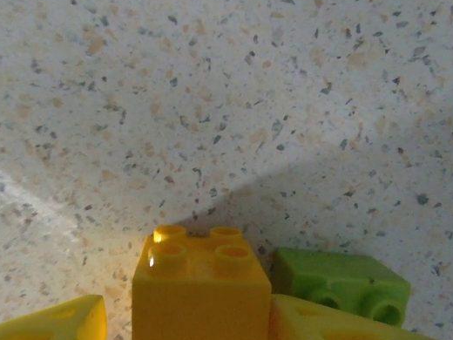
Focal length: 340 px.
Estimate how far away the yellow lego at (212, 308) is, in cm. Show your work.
Physical size: about 3.2 cm
Opposite edges: (131, 308), (269, 308)
Apparent size = 269 - 131 = 138 px
Distance from the camera = focal length * physical size / apparent size = 340 * 3.2 / 138 = 7.9 cm
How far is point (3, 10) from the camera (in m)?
0.096
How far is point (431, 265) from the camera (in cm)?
10.8
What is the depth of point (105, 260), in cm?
10.9
